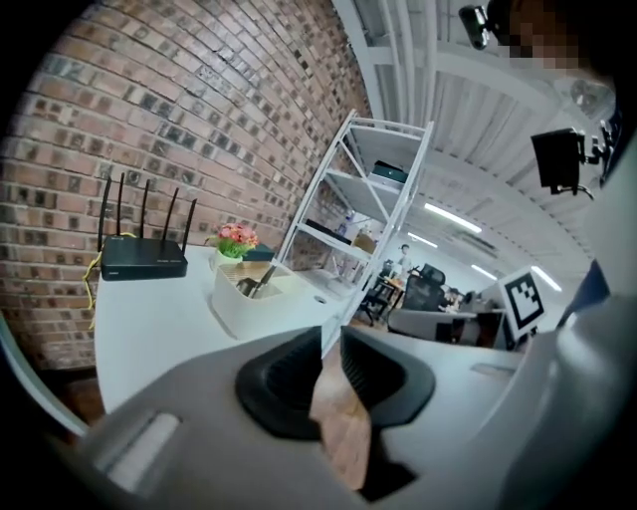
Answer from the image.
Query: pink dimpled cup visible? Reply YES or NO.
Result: NO
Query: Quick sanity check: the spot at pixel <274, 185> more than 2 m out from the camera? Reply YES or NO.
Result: NO
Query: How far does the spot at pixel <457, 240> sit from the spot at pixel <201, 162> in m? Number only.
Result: 5.740
